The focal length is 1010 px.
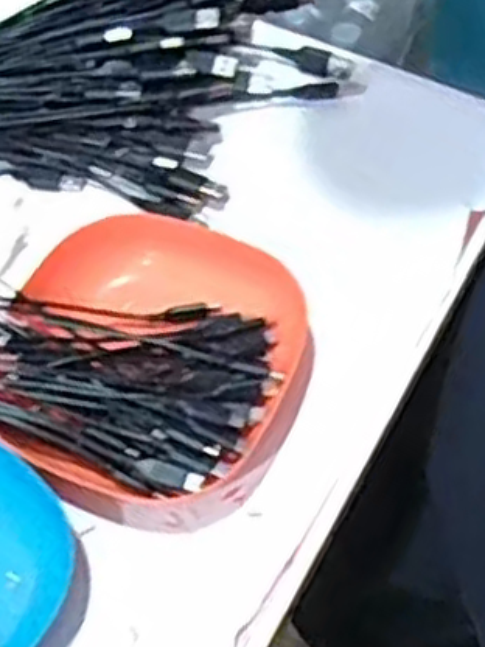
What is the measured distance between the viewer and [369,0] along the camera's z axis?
3.307 ft

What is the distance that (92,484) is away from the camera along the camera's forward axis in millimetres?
447

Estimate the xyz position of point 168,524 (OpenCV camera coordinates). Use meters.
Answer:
(-0.032, 0.088, 0.454)

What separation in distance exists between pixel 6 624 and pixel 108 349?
127mm

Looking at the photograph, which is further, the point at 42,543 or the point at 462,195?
the point at 462,195

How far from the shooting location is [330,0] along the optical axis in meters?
1.029

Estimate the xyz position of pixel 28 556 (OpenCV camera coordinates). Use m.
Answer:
(-0.093, 0.100, 0.450)

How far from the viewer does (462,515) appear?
534 millimetres

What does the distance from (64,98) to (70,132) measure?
2.4 cm

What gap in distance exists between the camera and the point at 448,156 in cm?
54.6

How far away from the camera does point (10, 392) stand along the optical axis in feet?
1.499

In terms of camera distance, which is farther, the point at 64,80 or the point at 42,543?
the point at 64,80

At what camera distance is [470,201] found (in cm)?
53.0

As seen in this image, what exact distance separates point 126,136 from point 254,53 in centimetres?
9.6

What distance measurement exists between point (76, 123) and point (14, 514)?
0.223 m

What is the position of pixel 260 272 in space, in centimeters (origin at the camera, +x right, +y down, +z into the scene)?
(0.9, -2.5, 48.9)

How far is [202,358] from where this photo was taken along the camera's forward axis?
475mm

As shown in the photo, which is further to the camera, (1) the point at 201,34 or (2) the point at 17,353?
(1) the point at 201,34

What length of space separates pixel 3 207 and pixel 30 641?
0.236 metres

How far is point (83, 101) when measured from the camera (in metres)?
0.567

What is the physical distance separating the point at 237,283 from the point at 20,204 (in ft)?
0.464
